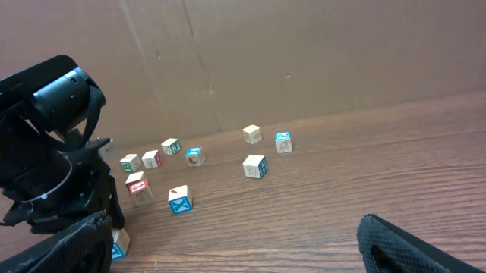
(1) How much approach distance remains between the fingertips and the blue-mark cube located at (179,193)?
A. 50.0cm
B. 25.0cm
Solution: B. 25.0cm
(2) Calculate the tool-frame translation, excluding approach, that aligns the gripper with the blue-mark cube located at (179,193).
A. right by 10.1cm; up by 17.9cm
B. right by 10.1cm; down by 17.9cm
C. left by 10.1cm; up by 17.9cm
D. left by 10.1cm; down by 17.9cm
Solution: D. left by 10.1cm; down by 17.9cm
